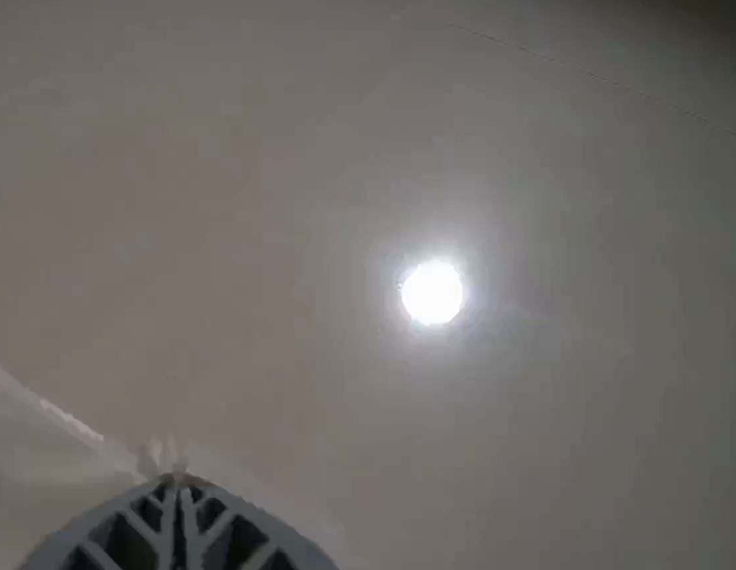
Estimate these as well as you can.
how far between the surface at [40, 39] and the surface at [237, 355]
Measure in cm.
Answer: Just about 27.6 centimeters.
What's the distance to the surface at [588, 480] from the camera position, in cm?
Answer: Maybe 20.2 centimeters.
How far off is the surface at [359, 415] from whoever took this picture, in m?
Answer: Somewhere near 0.198 meters.
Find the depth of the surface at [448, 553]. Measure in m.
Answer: Approximately 0.170 meters.
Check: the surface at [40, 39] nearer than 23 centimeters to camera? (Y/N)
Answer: N.
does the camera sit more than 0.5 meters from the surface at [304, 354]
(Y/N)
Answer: N.
